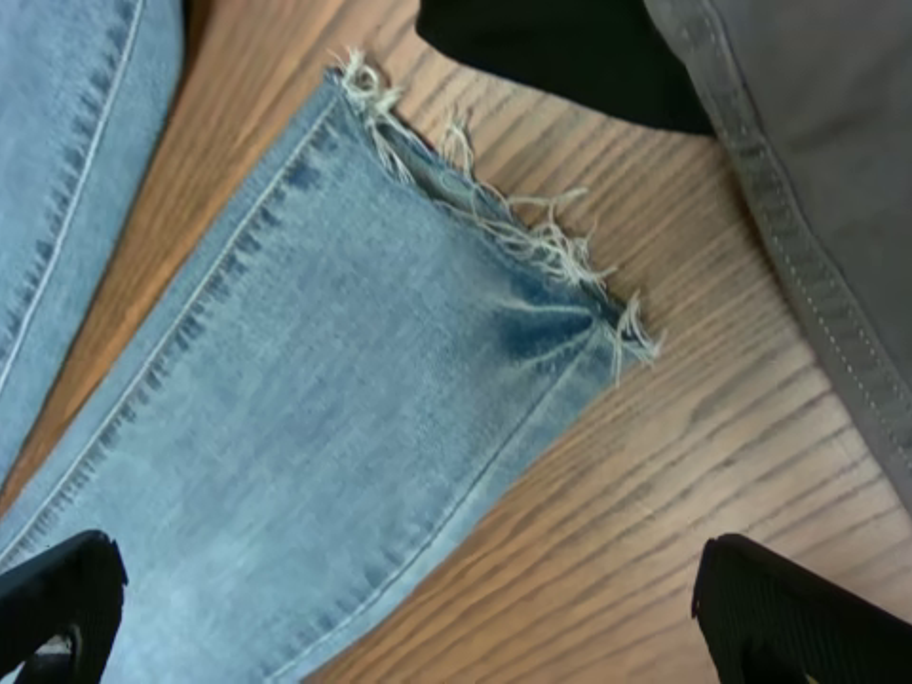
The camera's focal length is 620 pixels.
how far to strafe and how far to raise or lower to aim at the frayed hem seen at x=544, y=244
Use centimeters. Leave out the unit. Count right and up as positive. 4.1, 1.9
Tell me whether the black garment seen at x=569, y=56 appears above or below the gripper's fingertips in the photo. above
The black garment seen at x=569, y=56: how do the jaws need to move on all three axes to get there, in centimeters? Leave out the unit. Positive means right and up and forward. 4.1, 7.2, 10.2
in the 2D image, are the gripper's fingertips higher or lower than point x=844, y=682 higher
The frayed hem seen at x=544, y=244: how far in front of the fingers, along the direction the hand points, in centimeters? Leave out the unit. 11.2
